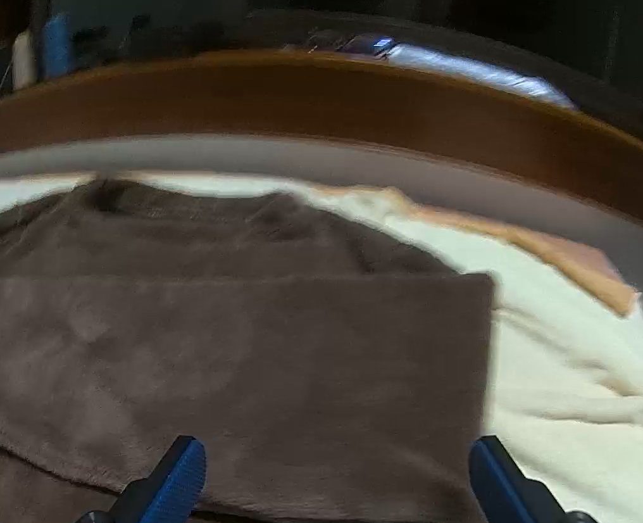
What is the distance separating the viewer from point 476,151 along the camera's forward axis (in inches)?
18.20

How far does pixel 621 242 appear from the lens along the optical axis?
1.532ft

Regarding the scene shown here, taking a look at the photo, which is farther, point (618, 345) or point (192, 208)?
point (192, 208)

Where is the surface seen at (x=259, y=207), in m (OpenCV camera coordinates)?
(-0.060, -0.052, 0.372)

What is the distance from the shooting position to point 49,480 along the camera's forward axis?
0.14 metres

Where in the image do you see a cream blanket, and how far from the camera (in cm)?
[617,474], 16.4 cm

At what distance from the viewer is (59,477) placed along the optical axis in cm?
14.1

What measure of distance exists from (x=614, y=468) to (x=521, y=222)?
1.265ft

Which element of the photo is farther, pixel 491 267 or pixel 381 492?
pixel 491 267

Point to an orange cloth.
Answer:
(579,265)

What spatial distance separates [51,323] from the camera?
0.751ft

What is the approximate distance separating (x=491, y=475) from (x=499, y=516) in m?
0.01

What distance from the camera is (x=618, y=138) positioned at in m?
0.40

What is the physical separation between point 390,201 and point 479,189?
0.474 ft

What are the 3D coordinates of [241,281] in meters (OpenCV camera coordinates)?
(-0.055, 0.013, 0.266)

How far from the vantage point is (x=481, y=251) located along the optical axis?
0.39 metres

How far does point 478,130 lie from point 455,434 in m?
0.40

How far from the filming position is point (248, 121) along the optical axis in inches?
19.35

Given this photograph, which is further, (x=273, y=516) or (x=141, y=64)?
(x=141, y=64)
